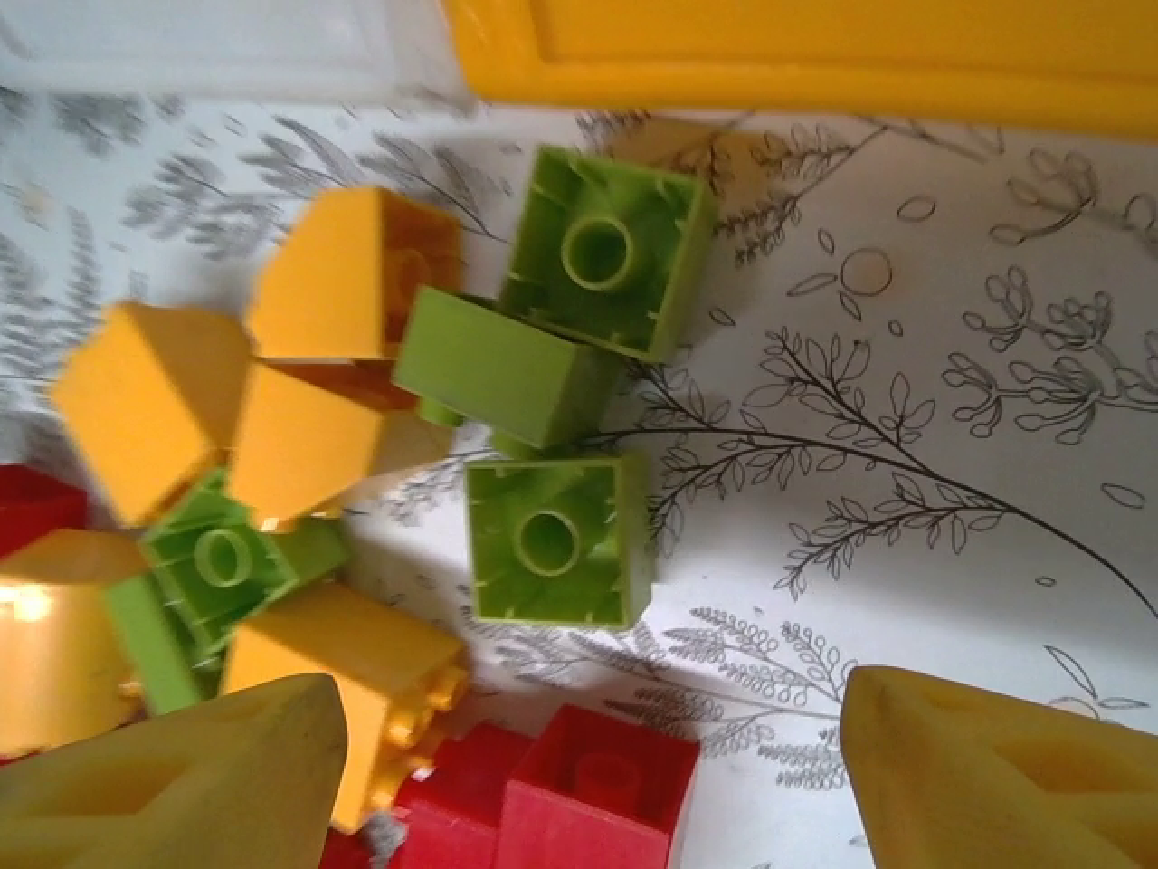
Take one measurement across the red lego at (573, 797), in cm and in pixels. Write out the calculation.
Real size ~ 3.2 cm
Opposite edges: (508, 781), (678, 823)
Apparent size = sqrt((678 - 508)**2 + (823 - 781)**2) = 175 px
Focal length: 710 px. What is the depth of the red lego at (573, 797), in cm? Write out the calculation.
Distance from the camera = focal length * real size / apparent size = 710 * 3.2 / 175 = 13.0 cm
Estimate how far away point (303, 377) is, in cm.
13.7
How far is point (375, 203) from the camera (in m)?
0.127
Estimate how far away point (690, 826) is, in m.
0.152
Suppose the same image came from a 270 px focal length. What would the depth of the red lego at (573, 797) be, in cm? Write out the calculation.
Distance from the camera = focal length * real size / apparent size = 270 * 3.2 / 175 = 4.9 cm
